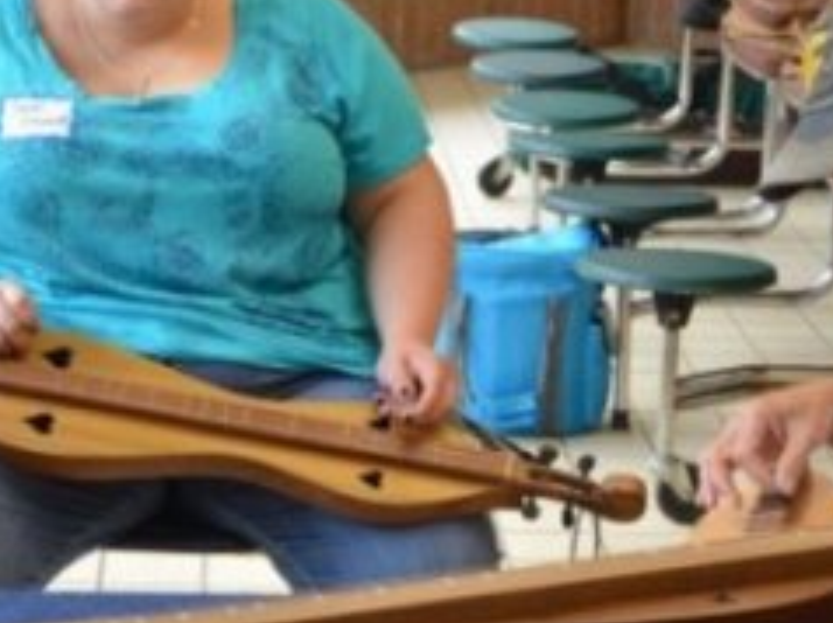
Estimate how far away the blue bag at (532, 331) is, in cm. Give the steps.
Opposite edges: (536, 228), (534, 435)
Real size ≈ 36.0 cm
Size in the image = √((536 − 534)² + (435 − 228)²) = 207 px
Focal length ≈ 2780 px
Distance from the camera = focal length × real size ÷ size in the image = 2780 × 36.0 ÷ 207 = 483.5 cm
